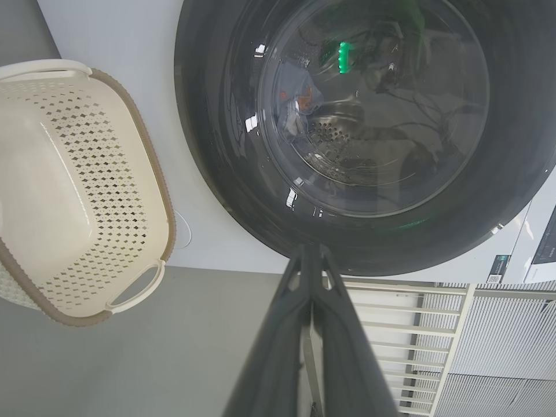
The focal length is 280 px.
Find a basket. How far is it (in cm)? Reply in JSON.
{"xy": [139, 144], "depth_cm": 40.6}
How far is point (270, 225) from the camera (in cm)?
41.0
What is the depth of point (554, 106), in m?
0.279
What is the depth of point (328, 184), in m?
0.443
